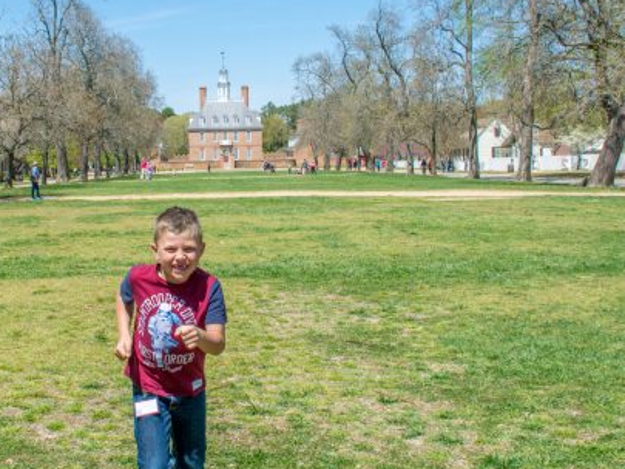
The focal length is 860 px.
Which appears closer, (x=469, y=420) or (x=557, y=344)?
(x=469, y=420)

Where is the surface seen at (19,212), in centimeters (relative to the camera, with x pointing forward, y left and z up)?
(2743, 966, 72)

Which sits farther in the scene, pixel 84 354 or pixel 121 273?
pixel 121 273

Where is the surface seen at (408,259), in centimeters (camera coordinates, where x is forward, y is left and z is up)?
(1335, -145, -38)

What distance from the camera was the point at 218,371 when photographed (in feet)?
21.8

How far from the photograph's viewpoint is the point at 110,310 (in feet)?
30.3

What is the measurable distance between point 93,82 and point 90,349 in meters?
57.4

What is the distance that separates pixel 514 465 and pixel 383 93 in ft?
233

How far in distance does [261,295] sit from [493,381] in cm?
446

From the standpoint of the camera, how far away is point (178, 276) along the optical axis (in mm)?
3609

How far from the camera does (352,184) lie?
4877 centimetres

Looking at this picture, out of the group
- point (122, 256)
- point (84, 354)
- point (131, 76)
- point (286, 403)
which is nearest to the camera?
point (286, 403)

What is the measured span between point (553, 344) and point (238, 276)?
5.34m

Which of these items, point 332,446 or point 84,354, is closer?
point 332,446

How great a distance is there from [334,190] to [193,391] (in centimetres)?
3691

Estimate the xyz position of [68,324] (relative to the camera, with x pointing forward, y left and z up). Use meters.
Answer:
(8.50, 2.46, -0.91)

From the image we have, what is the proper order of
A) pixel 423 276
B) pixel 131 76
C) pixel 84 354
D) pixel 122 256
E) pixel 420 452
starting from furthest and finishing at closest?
pixel 131 76
pixel 122 256
pixel 423 276
pixel 84 354
pixel 420 452

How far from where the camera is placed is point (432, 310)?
9.23 m

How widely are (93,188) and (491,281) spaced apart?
39269 mm

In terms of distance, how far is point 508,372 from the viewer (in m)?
6.57

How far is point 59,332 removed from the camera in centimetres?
812

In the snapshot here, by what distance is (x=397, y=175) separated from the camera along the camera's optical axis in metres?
68.0

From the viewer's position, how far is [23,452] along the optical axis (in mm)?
4755
